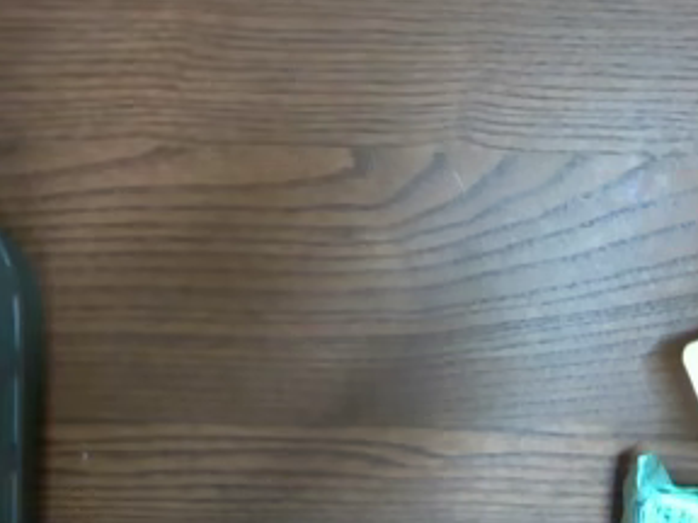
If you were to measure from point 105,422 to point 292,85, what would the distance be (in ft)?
0.553

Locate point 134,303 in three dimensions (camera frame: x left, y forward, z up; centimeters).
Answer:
(9.2, 35.7, -1.9)

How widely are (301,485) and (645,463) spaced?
0.490 feet

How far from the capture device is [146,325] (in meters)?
0.356

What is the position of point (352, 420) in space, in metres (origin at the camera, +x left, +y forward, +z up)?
(-0.002, 0.347, -0.070)

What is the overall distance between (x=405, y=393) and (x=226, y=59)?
16.6cm

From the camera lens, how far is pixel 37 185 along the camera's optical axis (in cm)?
36.2

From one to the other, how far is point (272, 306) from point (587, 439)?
0.496 ft

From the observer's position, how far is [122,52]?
1.181 feet

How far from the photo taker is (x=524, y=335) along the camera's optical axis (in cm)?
34.1

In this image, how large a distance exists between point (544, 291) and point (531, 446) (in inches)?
2.72

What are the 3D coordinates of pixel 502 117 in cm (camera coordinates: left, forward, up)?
(-6.8, 34.4, 6.3)

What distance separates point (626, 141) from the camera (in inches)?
13.33

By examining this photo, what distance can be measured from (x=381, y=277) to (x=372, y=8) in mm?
118

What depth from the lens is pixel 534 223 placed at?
0.341m

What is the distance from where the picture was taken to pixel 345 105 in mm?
350

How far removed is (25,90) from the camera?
1.192 feet

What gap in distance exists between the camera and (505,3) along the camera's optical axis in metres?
0.345
